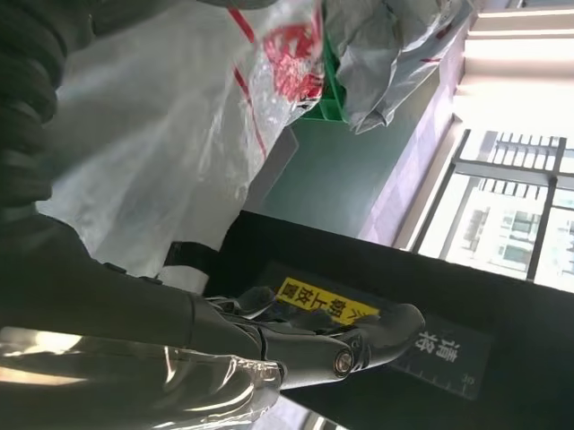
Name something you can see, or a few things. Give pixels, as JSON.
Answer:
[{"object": "package", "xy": [162, 133]}]

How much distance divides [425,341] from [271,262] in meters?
0.16

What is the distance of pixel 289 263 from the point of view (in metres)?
0.36

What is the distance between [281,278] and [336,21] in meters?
0.26

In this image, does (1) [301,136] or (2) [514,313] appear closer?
(2) [514,313]

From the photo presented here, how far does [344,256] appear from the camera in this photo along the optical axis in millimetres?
344

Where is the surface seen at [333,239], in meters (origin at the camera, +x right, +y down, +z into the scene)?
(0.044, 0.023, 0.360)

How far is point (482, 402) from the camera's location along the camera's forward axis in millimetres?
239

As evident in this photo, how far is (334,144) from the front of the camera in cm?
63.2

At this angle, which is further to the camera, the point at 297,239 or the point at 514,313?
the point at 297,239

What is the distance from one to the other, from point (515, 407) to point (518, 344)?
4.1 centimetres

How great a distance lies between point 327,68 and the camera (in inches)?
16.48

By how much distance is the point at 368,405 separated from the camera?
266 millimetres

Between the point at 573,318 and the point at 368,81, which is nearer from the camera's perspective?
the point at 573,318

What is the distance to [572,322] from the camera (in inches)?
9.60

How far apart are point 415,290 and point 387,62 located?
215mm

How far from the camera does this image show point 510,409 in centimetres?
23.1

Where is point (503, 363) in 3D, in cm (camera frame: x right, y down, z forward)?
(14.6, 10.0, 24.7)
